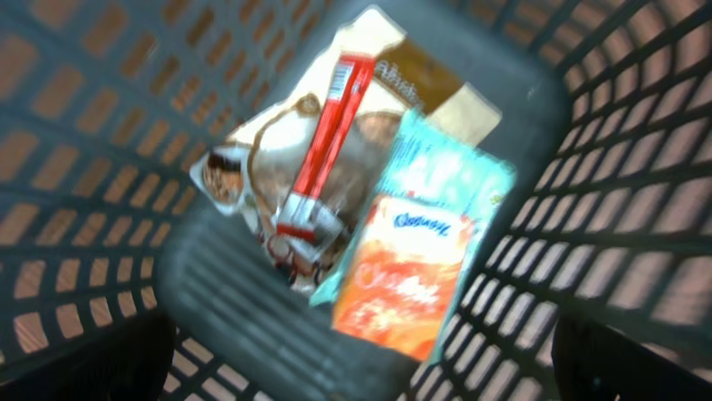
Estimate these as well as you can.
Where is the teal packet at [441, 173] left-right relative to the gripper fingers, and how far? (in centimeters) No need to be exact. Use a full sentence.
With respect to the gripper tips, the lateral displacement of the teal packet at [441, 173] is 5 centimeters to the right.
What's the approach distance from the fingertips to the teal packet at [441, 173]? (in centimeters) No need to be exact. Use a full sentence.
Depth-wise, along the approach, the teal packet at [441, 173] lies in front of the fingers by 12 centimeters.
